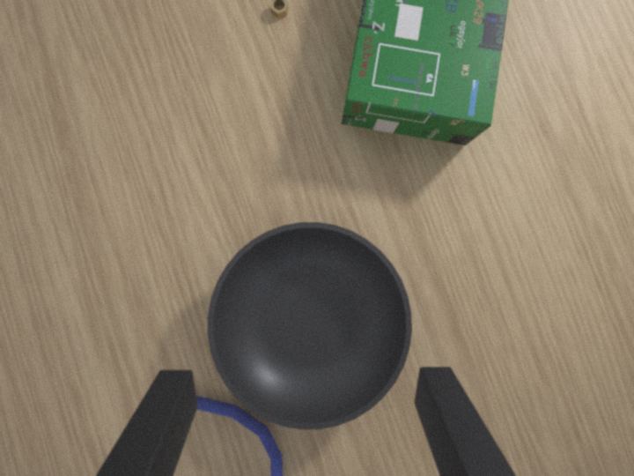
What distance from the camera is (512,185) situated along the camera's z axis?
205 mm

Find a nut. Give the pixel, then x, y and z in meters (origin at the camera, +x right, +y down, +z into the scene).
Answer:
(280, 12), at (-0.022, -0.135, 0.206)

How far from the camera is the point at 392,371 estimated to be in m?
0.173

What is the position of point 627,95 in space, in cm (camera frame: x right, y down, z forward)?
(19.0, -8.7, 21.0)

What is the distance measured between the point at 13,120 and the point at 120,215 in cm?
8.7

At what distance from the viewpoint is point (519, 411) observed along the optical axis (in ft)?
0.644

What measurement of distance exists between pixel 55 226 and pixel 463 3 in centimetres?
25.9

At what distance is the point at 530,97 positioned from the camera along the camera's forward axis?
20.9 cm

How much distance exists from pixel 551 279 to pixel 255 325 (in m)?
0.175

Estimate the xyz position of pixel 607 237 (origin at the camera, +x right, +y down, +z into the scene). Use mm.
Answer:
(173, 0, 204)

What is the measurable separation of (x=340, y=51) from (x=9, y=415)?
0.286 meters

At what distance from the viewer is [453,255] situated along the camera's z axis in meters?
0.202

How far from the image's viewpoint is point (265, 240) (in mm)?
177

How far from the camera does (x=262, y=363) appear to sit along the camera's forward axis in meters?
0.188

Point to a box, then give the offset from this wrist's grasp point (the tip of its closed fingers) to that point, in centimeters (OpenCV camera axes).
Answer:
(426, 68), offset (6.0, -13.1, 7.7)

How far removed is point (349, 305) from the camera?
195 millimetres

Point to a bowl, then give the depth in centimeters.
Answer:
[309,325], 19.4 centimeters

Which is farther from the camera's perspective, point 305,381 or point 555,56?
point 555,56
